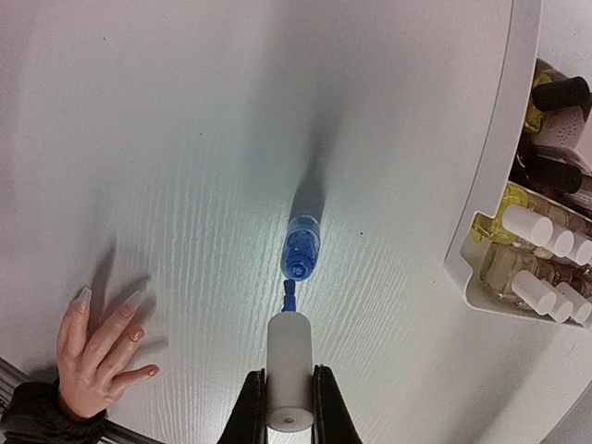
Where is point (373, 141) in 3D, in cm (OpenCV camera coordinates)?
(5.1, -5.0, 18.7)

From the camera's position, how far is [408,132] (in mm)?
184

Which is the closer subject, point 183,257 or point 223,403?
point 183,257

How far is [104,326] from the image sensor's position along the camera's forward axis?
207 millimetres

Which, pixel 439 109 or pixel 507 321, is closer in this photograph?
pixel 439 109

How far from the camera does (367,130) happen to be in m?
0.18

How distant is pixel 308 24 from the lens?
0.17 meters

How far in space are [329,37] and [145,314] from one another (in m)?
0.25

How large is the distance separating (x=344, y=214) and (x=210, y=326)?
0.13 metres

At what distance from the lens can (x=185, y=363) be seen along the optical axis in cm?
25.0

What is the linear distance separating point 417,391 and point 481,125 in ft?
0.74

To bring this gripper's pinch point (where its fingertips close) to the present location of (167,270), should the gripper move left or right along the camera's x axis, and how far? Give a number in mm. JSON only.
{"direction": "left", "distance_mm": 90}

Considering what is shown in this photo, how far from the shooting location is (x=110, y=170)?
20.5cm

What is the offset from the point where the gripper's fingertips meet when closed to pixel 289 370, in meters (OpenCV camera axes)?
(0.001, -0.007, -0.004)

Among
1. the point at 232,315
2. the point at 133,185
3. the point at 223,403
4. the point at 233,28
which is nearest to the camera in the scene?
the point at 233,28

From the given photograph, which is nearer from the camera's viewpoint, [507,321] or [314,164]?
[314,164]

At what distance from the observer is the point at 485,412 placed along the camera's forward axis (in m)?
0.25

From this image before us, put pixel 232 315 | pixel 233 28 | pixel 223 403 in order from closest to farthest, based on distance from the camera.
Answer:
pixel 233 28
pixel 232 315
pixel 223 403

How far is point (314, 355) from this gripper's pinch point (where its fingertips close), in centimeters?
15.3

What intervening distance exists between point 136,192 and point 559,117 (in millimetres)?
276

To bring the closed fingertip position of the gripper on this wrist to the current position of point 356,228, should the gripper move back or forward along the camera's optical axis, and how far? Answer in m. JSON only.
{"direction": "forward", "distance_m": 0.110}

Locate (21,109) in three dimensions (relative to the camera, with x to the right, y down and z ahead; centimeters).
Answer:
(-23.1, -9.8, 19.5)

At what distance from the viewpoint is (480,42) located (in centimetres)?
16.1

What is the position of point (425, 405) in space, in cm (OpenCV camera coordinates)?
(12.7, 17.2, 24.7)

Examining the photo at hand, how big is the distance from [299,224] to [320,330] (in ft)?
0.31

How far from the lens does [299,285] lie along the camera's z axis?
21.8cm

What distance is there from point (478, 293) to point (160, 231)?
0.737 ft
